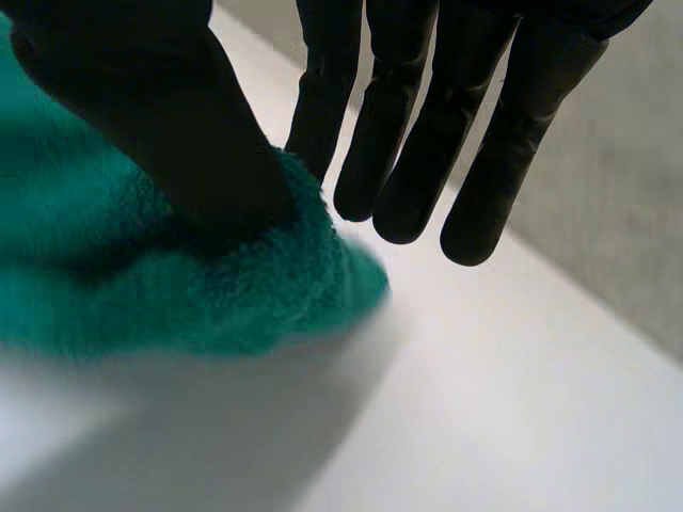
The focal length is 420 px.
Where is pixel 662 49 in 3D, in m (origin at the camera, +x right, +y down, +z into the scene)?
(0.374, -0.234, 0.480)

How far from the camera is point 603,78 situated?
513mm

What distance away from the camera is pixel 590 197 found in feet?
1.82

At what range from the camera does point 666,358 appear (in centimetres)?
54.3

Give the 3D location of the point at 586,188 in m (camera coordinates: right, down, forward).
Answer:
(0.330, -0.085, 0.553)

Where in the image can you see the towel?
(160, 289)

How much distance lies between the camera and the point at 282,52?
706mm

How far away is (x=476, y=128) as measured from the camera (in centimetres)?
59.5

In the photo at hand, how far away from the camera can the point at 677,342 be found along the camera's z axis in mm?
553

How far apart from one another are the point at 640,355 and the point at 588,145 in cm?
27.0

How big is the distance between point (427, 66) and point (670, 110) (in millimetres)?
304

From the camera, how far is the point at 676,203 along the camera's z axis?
1.683 feet

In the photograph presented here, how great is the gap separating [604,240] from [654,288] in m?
0.09

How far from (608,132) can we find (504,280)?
0.24 m

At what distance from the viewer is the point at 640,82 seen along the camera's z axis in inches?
19.56
